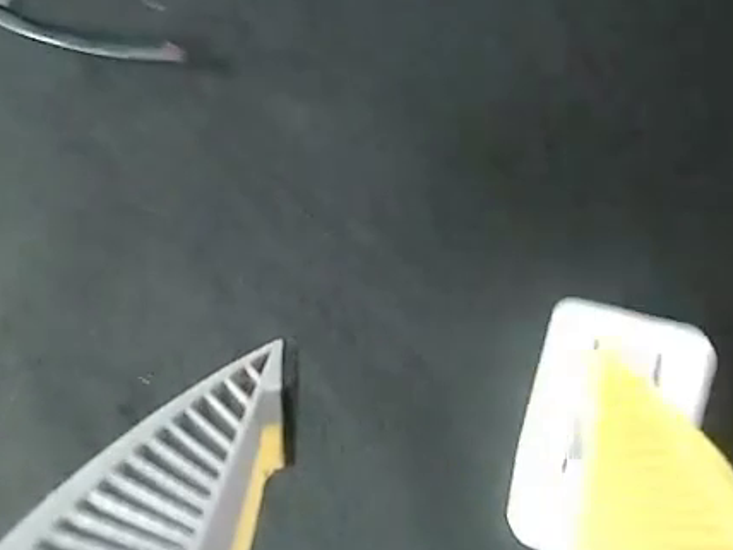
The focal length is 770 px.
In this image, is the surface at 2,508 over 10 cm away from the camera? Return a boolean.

True

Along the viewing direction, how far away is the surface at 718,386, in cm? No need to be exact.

Maybe 19 cm.

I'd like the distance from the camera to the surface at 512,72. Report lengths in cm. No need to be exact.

The depth is 21 cm.

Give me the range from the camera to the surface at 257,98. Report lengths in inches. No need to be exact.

I'd estimate 10 in.

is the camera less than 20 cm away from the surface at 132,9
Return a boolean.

False

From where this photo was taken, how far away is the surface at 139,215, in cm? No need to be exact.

That's 26 cm.

